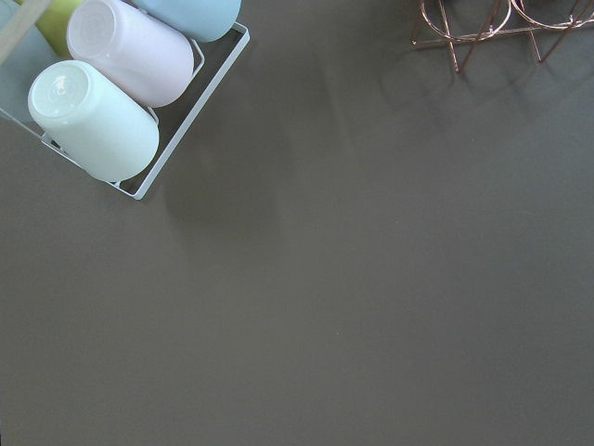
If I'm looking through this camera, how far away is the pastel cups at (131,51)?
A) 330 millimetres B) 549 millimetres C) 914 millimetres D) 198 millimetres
A
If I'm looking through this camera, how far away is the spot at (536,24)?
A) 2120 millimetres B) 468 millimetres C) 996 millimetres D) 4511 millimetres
B
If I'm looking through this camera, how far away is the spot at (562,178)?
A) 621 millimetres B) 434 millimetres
B
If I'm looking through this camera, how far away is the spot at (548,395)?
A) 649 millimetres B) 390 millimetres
B
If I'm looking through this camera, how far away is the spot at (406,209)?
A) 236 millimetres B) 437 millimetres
B
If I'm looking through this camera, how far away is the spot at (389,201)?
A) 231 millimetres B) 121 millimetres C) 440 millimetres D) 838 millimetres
C
